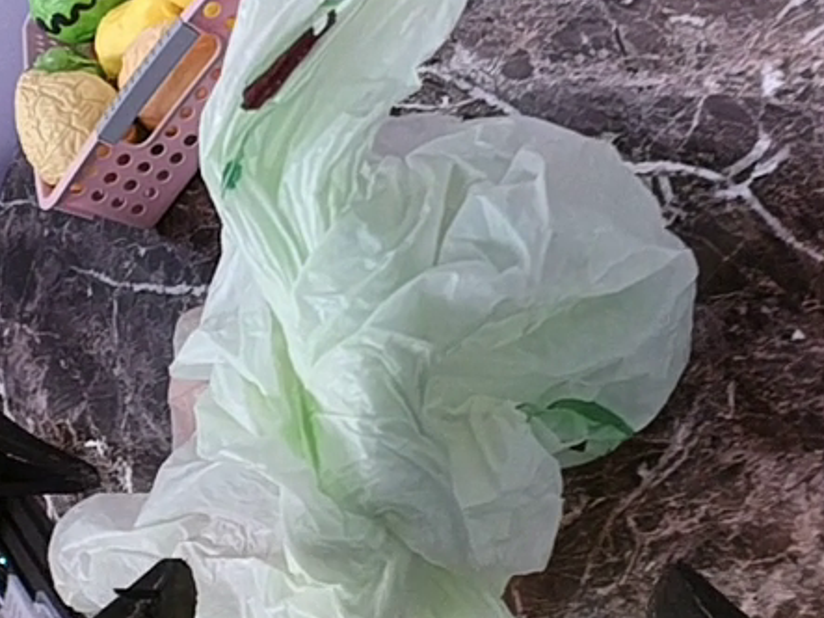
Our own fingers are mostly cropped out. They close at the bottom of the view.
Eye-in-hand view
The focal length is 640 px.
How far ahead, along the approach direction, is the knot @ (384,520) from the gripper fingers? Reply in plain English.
17mm ahead.
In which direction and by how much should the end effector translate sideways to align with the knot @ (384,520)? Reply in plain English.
It's 7mm left.
